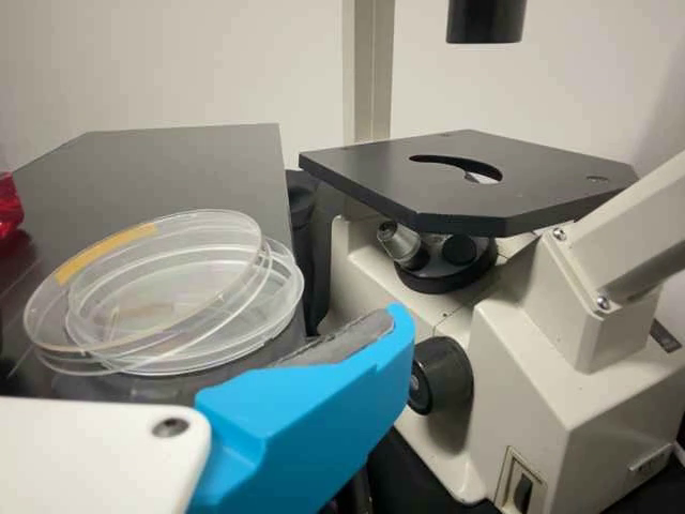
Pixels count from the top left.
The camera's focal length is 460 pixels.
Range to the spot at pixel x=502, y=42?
approx. 28.0cm
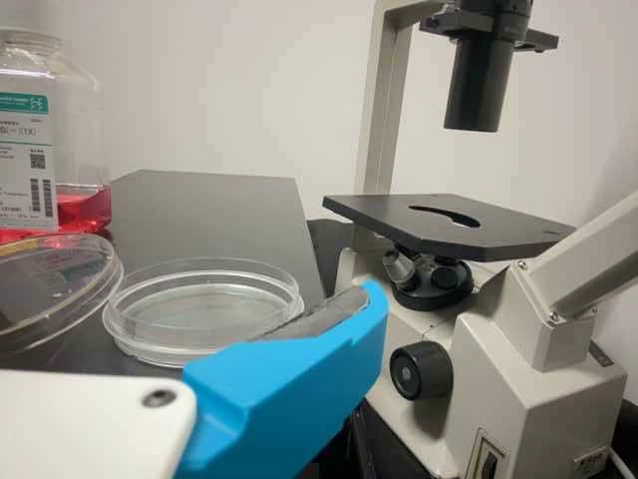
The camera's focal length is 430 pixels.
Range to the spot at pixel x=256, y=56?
approx. 85.7cm
